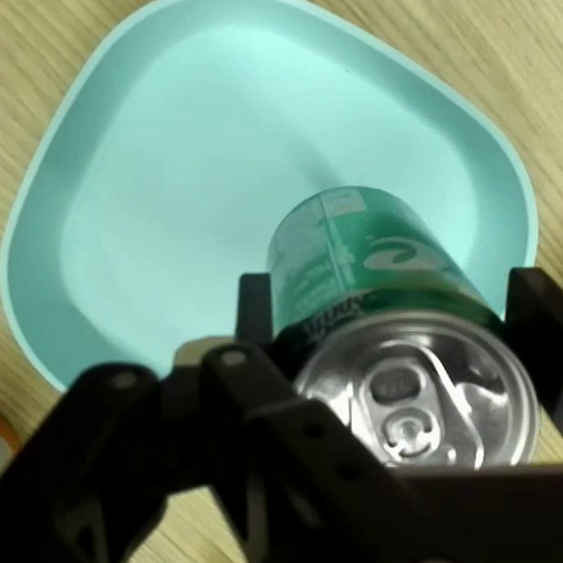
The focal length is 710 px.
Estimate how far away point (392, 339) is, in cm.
13.8
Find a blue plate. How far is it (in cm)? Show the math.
Pixel: (241, 105)
Edge pixels: (13, 212), (489, 120)
Size in the image = √((489 − 13)² + (212 − 120)²) = 485 px
Real size ≈ 18.3 cm
Depth = focal length × real size / size in the image = 710 × 18.3 / 485 = 26.8 cm
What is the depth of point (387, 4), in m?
0.269
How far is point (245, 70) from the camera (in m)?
0.276
